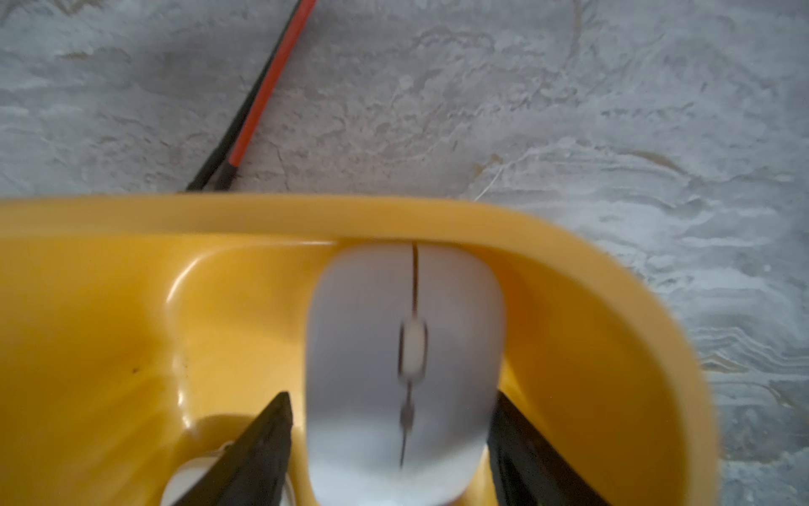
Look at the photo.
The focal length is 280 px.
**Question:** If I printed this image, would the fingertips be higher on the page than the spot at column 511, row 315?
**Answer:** no

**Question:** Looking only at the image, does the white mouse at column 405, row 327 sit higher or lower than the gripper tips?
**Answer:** higher

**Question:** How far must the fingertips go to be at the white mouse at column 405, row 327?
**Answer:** 4.1 cm

